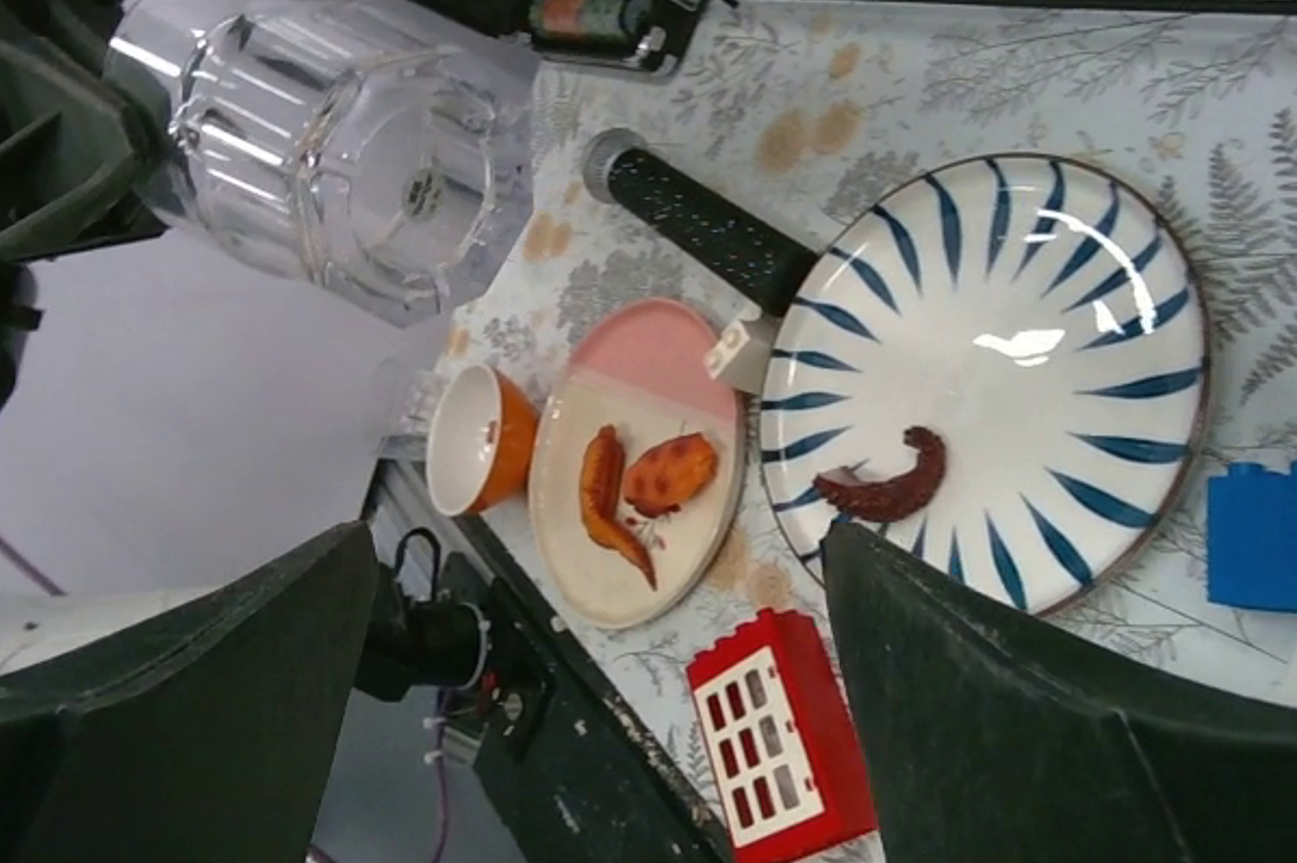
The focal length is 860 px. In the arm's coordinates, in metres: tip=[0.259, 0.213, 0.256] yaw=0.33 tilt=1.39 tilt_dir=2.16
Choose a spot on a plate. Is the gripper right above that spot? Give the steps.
Plate: at (1007, 308)
Spot straight below the gripper: (1190, 646)
Gap right in the image: about -0.033 m
Gap up in the image: about 0.139 m
Image right, in the arm's axes = (cos(yaw), sin(yaw)) = (cos(0.33), sin(0.33)) = (0.946, 0.324)
Image up, in the arm's axes = (-sin(yaw), cos(yaw)) = (-0.324, 0.946)
Move = gap right * image right + gap up * image up = -0.033 * (0.946, 0.324) + 0.139 * (-0.324, 0.946) = (-0.076, 0.121) m
Goal = tip + move = (0.259, 0.213) + (-0.076, 0.121) = (0.183, 0.334) m
Length of the move = sqrt((-0.076)^2 + 0.121^2) = 0.143 m
Lined up (within 0.02 m)? 0.143 >= 0.02, so no
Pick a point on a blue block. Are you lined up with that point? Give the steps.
Blue block: at (1252, 499)
Spot straight below the gripper: (1190, 646)
Gap right in the image: about 0.038 m
Gap up in the image: about 0.036 m
Image right, in the arm's axes = (cos(yaw), sin(yaw)) = (cos(0.33), sin(0.33)) = (0.946, 0.324)
Image up, in the arm's axes = (-sin(yaw), cos(yaw)) = (-0.324, 0.946)
Move = gap right * image right + gap up * image up = 0.038 * (0.946, 0.324) + 0.036 * (-0.324, 0.946) = (0.024, 0.046) m
Goal = tip + move = (0.259, 0.213) + (0.024, 0.046) = (0.283, 0.259) m
Length of the move = sqrt(0.024^2 + 0.046^2) = 0.052 m
Lined up (within 0.02 m)? 0.052 >= 0.02, so no
